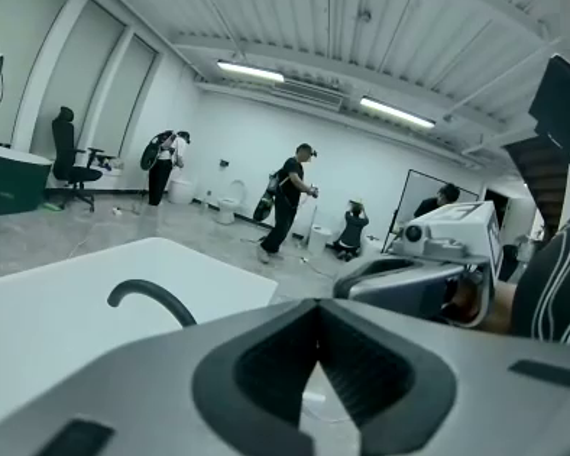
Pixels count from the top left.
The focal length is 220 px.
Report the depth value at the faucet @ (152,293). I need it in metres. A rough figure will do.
0.3 m.
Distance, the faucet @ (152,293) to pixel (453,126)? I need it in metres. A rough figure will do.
4.0 m.
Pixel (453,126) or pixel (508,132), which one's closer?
Pixel (508,132).
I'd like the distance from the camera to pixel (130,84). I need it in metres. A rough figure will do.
2.6 m.
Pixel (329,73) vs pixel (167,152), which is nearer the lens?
Pixel (329,73).
